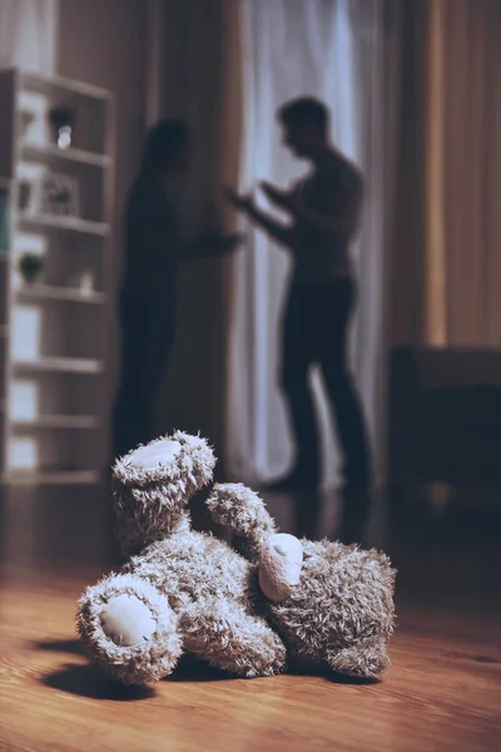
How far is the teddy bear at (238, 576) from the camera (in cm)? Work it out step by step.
Endpoints: (79, 600), (394, 600)
Actual size: about 26.4 cm
Size in pixels = 394 - 79 = 315 px
Focal length: about 1060 px
Distance from the camera = focal length * actual size / size in pixels = 1060 * 26.4 / 315 = 88.8 cm
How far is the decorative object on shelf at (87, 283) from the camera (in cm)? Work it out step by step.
Endpoints: (87, 270), (86, 296)
Actual size: about 12.1 cm
Size in pixels = sqrt((87 - 86)^2 + (296 - 270)^2) = 26 px
Distance from the camera = focal length * actual size / size in pixels = 1060 * 12.1 / 26 = 493.3 cm
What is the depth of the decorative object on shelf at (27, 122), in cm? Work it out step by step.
Endpoints: (24, 109), (25, 137)
Actual size: about 13.7 cm
Size in pixels = sqrt((25 - 24)^2 + (137 - 109)^2) = 28 px
Distance from the camera = focal length * actual size / size in pixels = 1060 * 13.7 / 28 = 518.6 cm
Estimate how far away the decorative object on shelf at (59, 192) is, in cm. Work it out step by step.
Endpoints: (58, 173), (58, 215)
Actual size: about 19.6 cm
Size in pixels = 215 - 173 = 42 px
Distance from the camera = focal length * actual size / size in pixels = 1060 * 19.6 / 42 = 494.7 cm
